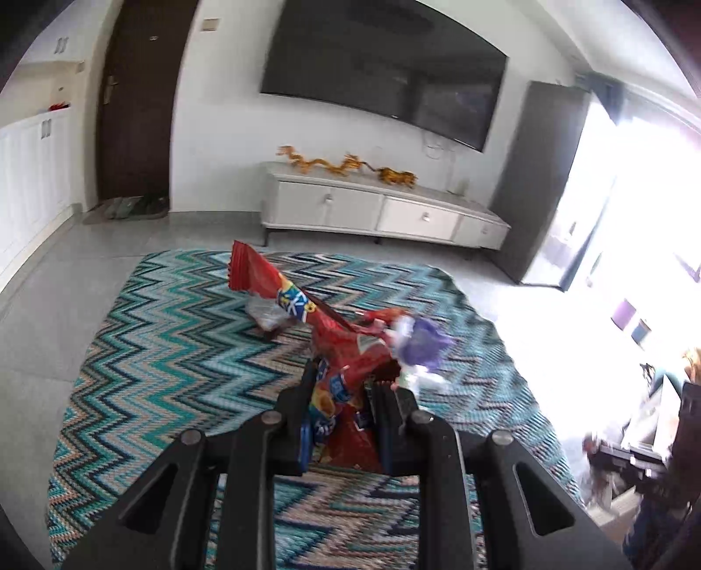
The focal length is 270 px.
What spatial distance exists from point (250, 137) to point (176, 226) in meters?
0.685

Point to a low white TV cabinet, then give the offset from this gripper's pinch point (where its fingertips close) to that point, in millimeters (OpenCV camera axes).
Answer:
(386,211), offset (226, -519, 1359)

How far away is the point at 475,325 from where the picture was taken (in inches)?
15.90

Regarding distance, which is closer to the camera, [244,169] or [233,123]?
[233,123]

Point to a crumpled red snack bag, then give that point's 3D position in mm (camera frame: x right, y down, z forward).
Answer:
(285,290), at (-27, -2, 117)

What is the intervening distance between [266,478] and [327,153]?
5.373 ft

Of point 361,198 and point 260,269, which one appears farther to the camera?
point 361,198

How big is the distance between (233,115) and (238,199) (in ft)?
1.696

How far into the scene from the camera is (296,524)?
15.0 centimetres

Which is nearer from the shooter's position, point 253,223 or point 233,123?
point 233,123

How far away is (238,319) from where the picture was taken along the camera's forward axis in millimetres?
312

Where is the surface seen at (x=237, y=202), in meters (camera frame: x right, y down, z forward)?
(-0.659, -0.556, 1.459)

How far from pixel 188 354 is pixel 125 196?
90.62 inches

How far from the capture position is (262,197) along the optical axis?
1.479 m

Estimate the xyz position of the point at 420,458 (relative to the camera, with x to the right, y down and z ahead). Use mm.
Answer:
(21, 46, 63)

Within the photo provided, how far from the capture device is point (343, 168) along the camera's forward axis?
143.1 cm

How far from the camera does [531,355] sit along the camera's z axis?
118.3 centimetres

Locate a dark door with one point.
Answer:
[136, 110]

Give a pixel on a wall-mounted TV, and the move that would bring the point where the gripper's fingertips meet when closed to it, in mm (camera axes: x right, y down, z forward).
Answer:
(386, 66), offset (226, -1350, 990)

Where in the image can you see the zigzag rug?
(175, 351)

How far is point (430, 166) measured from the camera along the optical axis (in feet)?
5.524

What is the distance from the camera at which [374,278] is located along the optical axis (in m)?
0.458
